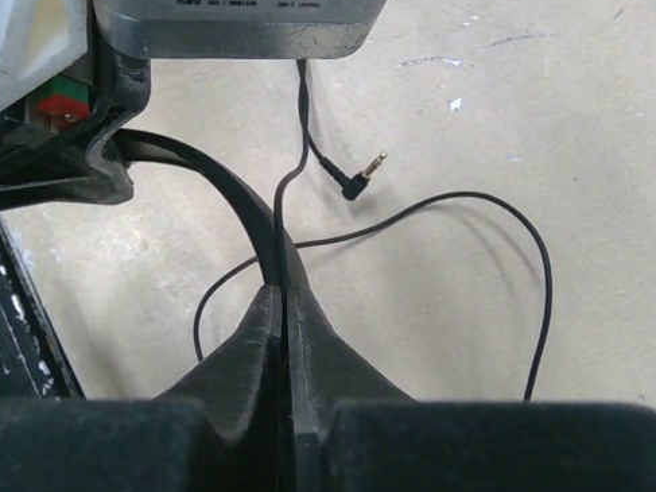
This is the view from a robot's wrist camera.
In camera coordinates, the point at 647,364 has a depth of 25.9 centimeters.
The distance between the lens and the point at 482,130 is 28.1 centimeters.
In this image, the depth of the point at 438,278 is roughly 27.4 centimeters.
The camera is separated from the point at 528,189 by 27.4 centimeters.
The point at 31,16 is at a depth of 7.7 centimeters.
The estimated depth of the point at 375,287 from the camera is 27.7 centimeters.
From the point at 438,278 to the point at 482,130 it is 7.3 centimeters.
